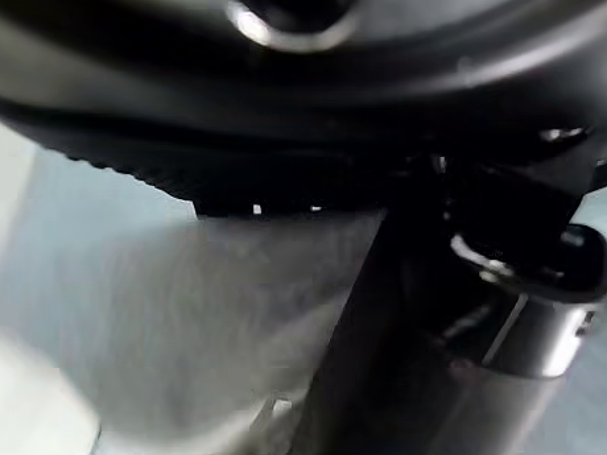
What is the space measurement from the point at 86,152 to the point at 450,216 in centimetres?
6.5

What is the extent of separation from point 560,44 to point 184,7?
48 mm

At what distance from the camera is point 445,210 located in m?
0.07

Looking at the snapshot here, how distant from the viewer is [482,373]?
6.5 cm

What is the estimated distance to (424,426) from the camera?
0.241 feet

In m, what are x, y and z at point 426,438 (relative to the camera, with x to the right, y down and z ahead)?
(0.025, 0.042, 0.074)

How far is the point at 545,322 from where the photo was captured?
0.06 metres

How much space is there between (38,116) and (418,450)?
0.291 feet

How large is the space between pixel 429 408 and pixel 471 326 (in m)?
0.02

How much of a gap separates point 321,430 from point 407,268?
0.151 feet

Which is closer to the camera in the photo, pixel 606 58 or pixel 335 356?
pixel 606 58

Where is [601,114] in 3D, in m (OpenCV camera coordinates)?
(0.046, -0.017, 0.061)

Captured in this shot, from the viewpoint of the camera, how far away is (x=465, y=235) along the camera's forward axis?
0.06m

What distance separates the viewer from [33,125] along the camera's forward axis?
0.07 meters

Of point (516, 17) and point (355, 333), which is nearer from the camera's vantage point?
point (516, 17)

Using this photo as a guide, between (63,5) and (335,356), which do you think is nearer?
(63,5)

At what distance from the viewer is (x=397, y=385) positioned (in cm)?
7.2

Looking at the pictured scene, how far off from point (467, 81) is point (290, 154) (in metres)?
0.03

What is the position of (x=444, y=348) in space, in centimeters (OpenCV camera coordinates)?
(2.4, 2.1, 6.6)

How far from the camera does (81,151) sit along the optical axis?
7.7 centimetres

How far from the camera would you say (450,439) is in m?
0.07
